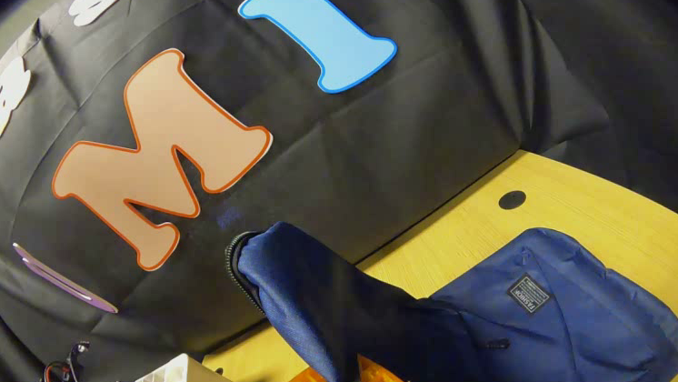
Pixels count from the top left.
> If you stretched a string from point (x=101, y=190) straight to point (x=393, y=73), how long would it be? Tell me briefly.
About 58.5 cm.
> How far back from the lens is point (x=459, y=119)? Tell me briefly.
I'd say 52.9 cm.
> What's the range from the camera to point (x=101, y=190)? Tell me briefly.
I'd say 41.3 cm.
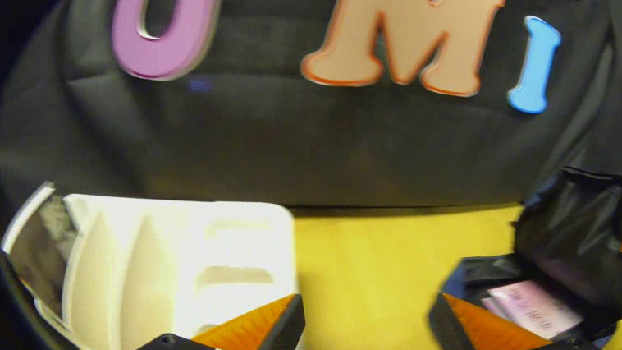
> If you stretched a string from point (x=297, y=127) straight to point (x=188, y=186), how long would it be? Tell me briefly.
About 25.8 cm.
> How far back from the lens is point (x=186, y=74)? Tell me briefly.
I'd say 33.9 cm.
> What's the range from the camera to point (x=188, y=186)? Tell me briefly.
I'd say 48.7 cm.
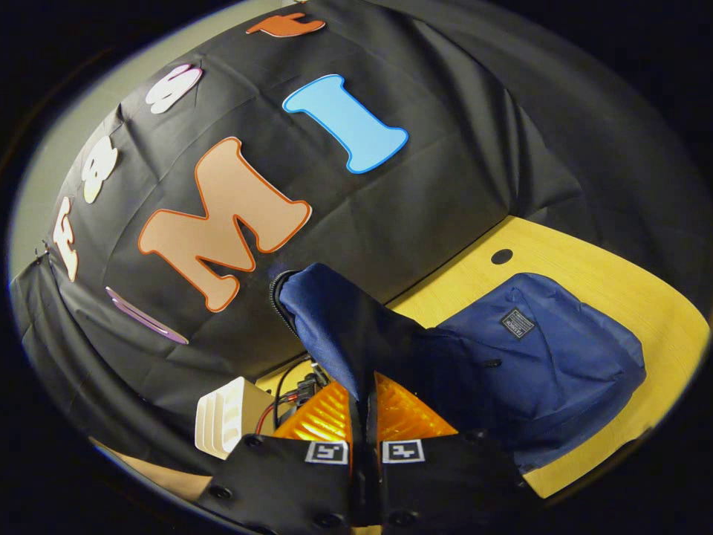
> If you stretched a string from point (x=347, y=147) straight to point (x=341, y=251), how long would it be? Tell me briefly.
About 26.3 cm.
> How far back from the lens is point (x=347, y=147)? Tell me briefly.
I'd say 45.0 cm.
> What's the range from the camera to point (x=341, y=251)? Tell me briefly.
I'd say 52.7 cm.
